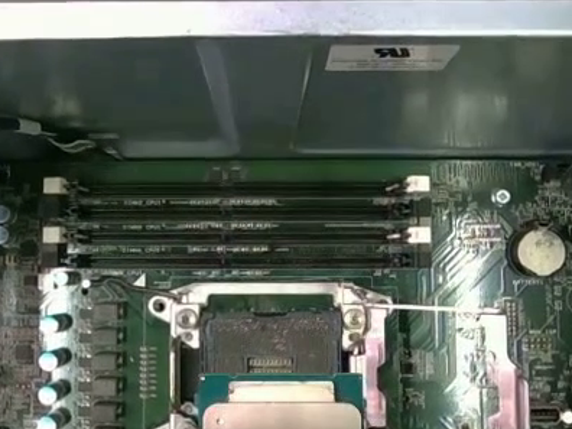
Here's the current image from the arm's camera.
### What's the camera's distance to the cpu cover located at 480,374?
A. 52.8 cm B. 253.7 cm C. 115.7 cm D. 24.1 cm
D

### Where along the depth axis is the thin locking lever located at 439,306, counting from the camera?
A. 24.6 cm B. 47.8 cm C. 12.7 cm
A

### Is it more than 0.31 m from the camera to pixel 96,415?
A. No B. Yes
A

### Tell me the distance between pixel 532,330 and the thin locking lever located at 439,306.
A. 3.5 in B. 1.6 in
B

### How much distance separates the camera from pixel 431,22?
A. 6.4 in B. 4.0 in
B

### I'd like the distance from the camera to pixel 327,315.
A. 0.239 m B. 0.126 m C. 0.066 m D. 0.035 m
A

